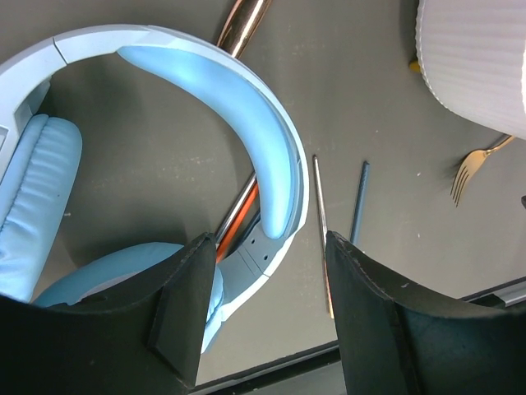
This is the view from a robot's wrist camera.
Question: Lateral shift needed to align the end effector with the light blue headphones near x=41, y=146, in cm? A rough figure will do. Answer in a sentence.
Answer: Laterally, the light blue headphones near x=41, y=146 lies away from the gripper tips by 9 centimeters left.

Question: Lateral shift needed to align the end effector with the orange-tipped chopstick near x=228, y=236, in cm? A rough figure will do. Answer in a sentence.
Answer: Laterally, the orange-tipped chopstick near x=228, y=236 lies away from the gripper tips by 3 centimeters left.

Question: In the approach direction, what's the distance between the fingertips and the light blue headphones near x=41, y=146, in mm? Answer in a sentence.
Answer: The forward distance from the fingertips along the gripper's pointing direction to the light blue headphones near x=41, y=146 is 19 millimeters.

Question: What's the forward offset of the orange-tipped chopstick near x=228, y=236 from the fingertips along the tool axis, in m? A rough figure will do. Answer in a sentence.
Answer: Measured along the approach axis, the fingertips are short of the orange-tipped chopstick near x=228, y=236 by 0.06 meters.

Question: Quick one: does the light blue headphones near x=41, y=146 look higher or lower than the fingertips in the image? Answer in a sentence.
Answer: In the image, the light blue headphones near x=41, y=146 appears higher than the fingertips.

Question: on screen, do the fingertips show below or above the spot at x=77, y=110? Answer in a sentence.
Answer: In the picture, the fingertips are below the spot at x=77, y=110.

